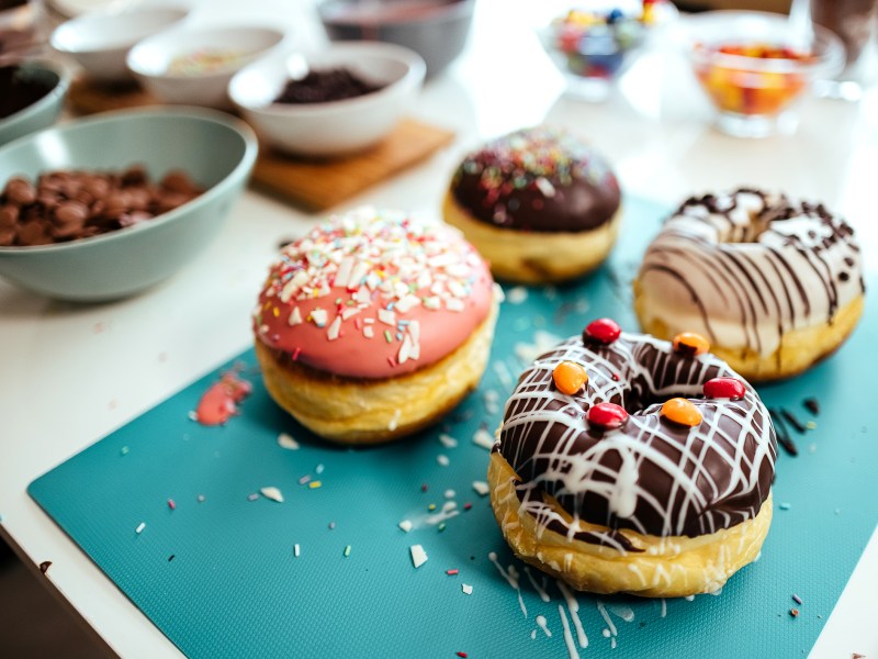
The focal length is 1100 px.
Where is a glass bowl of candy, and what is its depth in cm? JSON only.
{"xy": [757, 67], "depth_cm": 70.8}
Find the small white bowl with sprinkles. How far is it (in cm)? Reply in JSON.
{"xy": [199, 62], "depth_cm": 77.1}
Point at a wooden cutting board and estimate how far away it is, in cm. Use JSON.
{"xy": [288, 168], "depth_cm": 70.9}
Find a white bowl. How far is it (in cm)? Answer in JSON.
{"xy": [331, 114], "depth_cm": 67.8}
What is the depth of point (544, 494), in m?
0.477
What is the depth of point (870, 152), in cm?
71.2
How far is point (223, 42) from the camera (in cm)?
79.6
